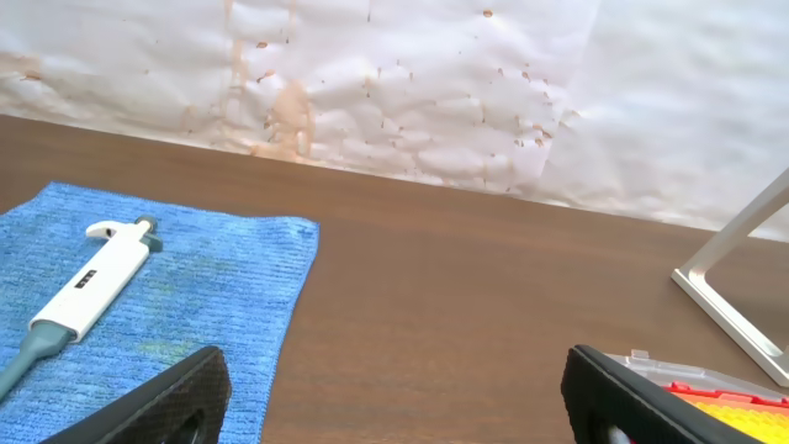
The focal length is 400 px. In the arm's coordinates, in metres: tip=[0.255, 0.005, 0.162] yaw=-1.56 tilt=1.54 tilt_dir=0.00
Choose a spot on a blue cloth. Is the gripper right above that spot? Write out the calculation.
Blue cloth: pixel (210, 295)
Where the gripper would land: below the image
Gap right in the image ≈ -0.134 m
Gap up in the image ≈ 0.190 m
Image right, in the arm's axes = (cos(yaw), sin(yaw)) = (cos(-1.56), sin(-1.56)) = (0.011, -1.000)
Image up, in the arm's axes = (-sin(yaw), cos(yaw)) = (1.000, 0.011)
Move = gap right × image right + gap up × image up = -0.134 × (0.011, -1.000) + 0.190 × (1.000, 0.011) = (0.189, 0.136) m
New position = tip + move = (0.255, 0.005) + (0.189, 0.136) = (0.444, 0.141) m
Distance to move = √(0.189² + 0.136²) = 0.233 m
Lined up (within 0.02 m)? 0.233 ≥ 0.02, so no
